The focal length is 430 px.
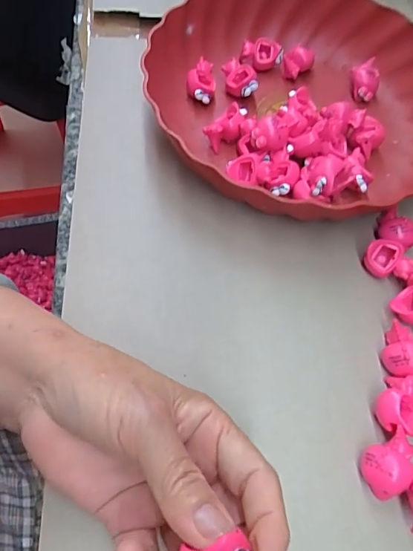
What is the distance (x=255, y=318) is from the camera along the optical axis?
0.275 metres

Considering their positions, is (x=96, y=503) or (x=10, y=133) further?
(x=10, y=133)

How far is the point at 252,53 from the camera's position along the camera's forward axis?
1.249ft

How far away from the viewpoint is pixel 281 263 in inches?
11.70

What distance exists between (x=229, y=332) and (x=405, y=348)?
0.103 m

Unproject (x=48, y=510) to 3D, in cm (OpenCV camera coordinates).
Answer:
(-7.9, 11.8, 21.5)

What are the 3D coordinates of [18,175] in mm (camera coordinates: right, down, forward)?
(-562, -298, 1279)

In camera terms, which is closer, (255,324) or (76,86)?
(255,324)

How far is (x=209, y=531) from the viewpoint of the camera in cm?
15.4

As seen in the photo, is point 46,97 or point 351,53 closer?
point 351,53

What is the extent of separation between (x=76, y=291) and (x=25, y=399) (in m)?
0.090

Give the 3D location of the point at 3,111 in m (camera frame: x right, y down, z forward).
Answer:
(-0.619, -0.501, 1.305)

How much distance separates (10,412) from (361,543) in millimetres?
189

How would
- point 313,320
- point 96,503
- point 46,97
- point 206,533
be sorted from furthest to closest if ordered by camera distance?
point 46,97, point 313,320, point 96,503, point 206,533

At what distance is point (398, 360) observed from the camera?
0.251 m

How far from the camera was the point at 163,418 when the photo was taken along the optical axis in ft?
0.581

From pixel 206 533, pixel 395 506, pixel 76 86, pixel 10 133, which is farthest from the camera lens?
pixel 10 133

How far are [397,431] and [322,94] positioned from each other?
1.048ft

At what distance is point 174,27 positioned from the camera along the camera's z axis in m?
0.358

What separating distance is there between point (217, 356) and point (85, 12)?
0.369 meters

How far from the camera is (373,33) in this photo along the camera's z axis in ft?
1.283

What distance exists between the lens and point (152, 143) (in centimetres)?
33.7

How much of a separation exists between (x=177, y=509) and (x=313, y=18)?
42.7 centimetres
